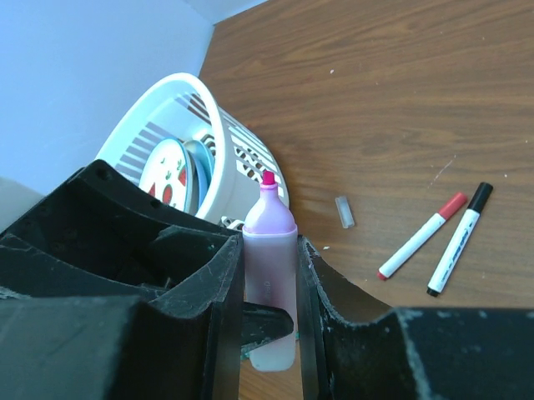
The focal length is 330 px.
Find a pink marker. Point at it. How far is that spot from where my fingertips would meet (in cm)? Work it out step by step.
Where the fingertips would meet: pixel (270, 244), depth: about 14.9 cm
Pink marker: pixel (459, 199), depth: about 32.9 cm
Ahead = object depth - fingertip depth = 32.9 - 14.9 = 18.0 cm
Right of the fingertips: about 18.9 cm
Down from the fingertips: about -2.4 cm
Straight-line distance = sqrt(ahead^2 + right^2 + down^2) = sqrt(18.0^2 + 18.9^2 + (-2.4)^2) = 26.2 cm
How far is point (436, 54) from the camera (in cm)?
39.8
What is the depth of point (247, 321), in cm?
13.8
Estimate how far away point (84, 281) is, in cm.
13.1
